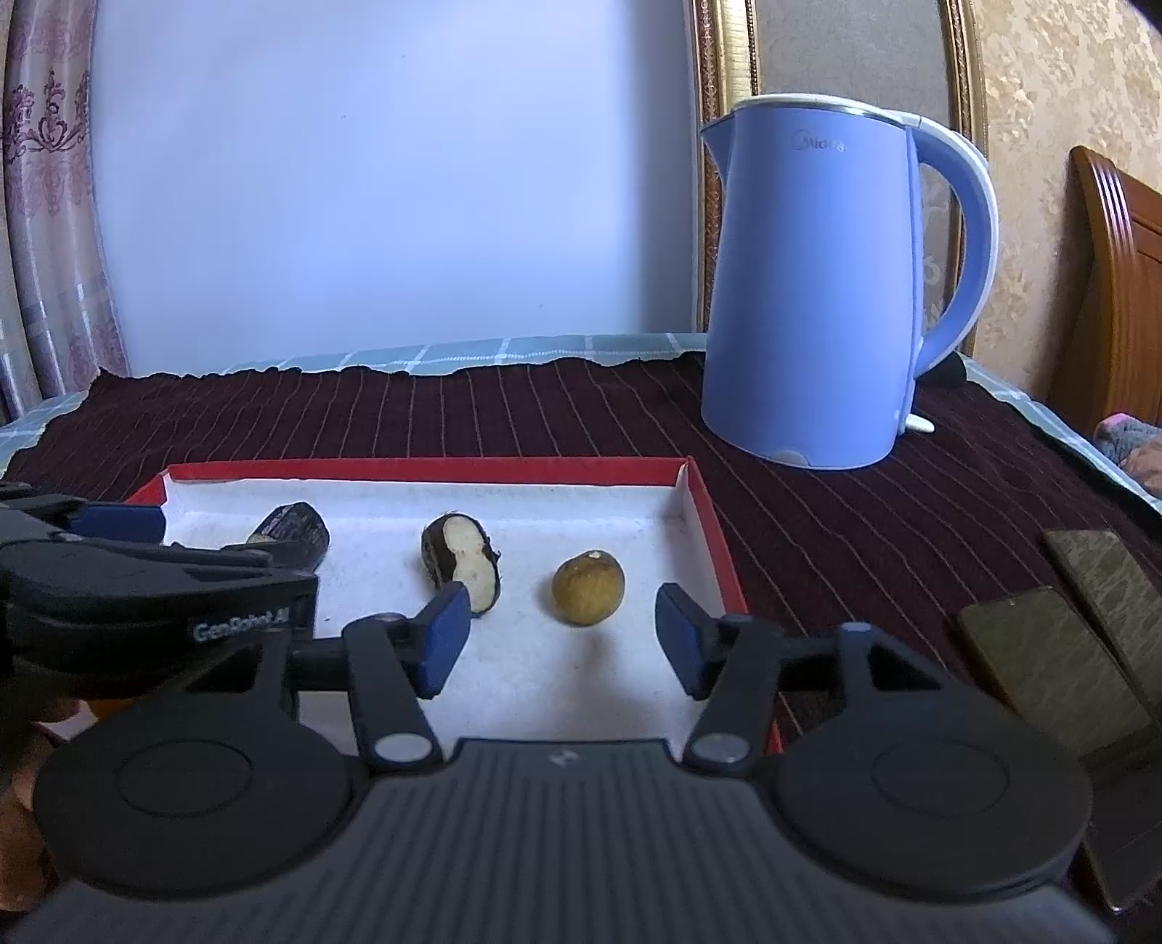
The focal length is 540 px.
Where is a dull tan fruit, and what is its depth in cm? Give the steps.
Pixel: (590, 582)
Endpoints: (556, 604), (622, 571)
Size in the image = √((622 - 556)² + (604 - 571)²) = 74 px
Actual size ≈ 2.8 cm
Distance from the camera = focal length × actual size / size in the image = 540 × 2.8 / 74 = 20.4 cm
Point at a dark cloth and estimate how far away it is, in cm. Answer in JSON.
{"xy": [937, 529], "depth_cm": 24.6}
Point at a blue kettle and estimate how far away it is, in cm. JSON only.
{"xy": [817, 342], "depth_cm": 29.0}
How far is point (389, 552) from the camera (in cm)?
25.3
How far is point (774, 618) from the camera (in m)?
0.206
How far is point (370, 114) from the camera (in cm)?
66.1
